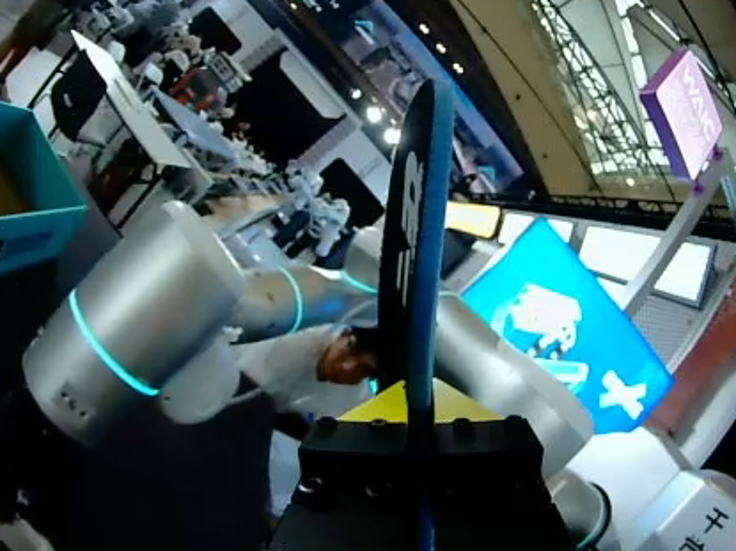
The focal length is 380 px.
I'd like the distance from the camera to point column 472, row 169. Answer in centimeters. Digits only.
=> 636.2
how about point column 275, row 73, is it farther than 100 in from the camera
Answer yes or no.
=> yes
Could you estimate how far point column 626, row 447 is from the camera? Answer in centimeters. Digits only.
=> 42.1
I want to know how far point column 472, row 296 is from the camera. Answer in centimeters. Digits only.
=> 135.2
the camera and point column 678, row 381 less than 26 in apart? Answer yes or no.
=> no
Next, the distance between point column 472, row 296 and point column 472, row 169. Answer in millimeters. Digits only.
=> 5589
